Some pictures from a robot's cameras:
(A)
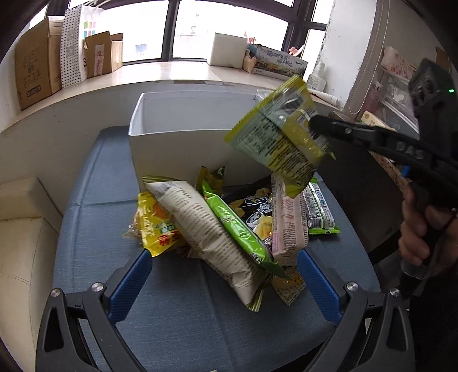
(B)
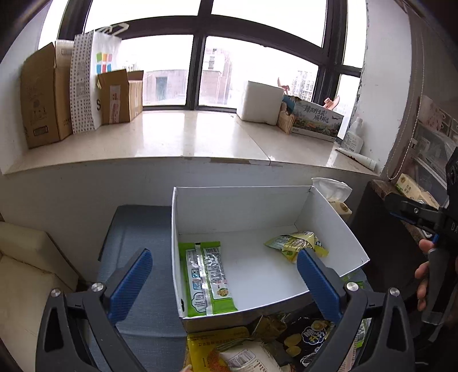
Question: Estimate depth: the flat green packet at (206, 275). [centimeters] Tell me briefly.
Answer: Looks like 27.3 centimeters.

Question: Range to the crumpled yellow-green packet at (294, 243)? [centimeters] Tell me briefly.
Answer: 31.4 centimeters or so.

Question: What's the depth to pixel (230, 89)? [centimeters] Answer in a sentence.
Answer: The depth is 78.0 centimeters.

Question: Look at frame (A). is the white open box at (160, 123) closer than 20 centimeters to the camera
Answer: no

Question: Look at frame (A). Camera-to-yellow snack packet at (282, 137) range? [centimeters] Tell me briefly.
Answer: 15.4 centimeters or so.

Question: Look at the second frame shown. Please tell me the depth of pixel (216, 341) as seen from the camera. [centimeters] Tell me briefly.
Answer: Around 18.0 centimeters.

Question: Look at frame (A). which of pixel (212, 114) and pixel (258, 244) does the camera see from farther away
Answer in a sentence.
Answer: I'd go with pixel (212, 114).

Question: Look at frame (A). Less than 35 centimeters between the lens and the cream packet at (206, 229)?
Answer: yes

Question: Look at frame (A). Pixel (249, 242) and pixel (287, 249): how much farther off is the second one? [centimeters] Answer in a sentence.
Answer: Pixel (287, 249) is 3.6 centimeters farther back.

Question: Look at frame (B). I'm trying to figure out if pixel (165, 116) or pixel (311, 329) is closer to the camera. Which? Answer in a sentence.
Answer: Pixel (311, 329) is nearer.

